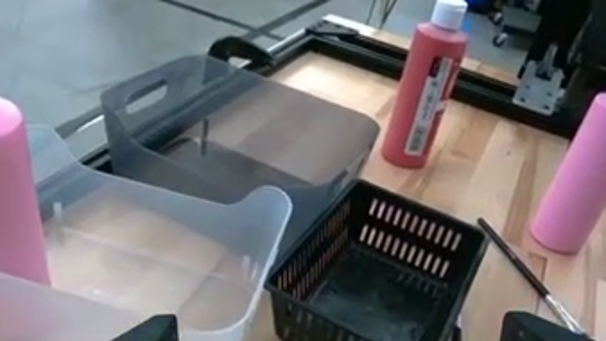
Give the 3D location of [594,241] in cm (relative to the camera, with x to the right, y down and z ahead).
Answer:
(27.5, 6.7, 55.0)

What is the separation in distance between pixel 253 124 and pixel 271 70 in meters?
0.21

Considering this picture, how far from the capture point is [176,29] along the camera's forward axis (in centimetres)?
325.2

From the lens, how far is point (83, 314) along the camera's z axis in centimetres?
28.8

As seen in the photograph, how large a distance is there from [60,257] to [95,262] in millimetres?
25

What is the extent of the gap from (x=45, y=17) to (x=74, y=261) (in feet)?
10.11

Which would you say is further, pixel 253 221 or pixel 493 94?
pixel 493 94

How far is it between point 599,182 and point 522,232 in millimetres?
85

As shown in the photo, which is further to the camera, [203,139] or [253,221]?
[203,139]

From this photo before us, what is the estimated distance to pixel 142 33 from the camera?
3.13 m

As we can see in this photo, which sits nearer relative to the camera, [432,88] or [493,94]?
[432,88]

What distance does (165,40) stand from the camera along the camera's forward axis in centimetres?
311.5

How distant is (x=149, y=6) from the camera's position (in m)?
3.49

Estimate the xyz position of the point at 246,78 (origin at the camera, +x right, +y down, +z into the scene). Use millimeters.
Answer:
(-51, -81, 527)

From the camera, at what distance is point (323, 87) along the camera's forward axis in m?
0.74

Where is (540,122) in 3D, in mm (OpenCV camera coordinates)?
(300, -59, 753)

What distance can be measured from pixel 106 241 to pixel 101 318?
14.3 cm

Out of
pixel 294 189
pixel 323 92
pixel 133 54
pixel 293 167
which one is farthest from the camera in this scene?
pixel 133 54

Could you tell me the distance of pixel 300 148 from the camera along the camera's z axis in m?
0.54

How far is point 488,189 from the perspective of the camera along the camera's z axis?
1.968 feet

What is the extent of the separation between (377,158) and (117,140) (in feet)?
0.90

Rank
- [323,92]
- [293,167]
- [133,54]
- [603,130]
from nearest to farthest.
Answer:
1. [603,130]
2. [293,167]
3. [323,92]
4. [133,54]

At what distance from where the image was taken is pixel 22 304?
28.9cm
